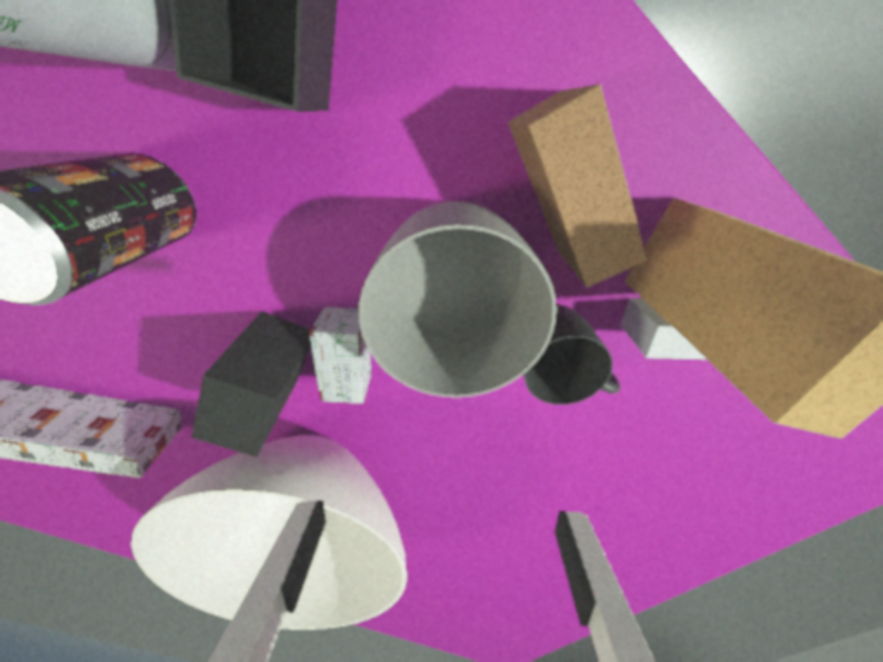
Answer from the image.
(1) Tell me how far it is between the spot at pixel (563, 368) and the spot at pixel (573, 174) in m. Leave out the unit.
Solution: 0.191
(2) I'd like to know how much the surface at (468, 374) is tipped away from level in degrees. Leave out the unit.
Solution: 88
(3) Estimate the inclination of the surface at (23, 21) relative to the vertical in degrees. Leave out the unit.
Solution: 0
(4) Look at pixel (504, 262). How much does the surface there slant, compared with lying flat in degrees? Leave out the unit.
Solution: 0
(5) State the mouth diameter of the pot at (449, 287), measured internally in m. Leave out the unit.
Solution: 0.125
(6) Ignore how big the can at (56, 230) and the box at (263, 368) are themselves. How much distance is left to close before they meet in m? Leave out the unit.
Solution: 0.081
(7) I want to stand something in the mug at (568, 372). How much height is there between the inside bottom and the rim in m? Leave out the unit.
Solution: 0.060
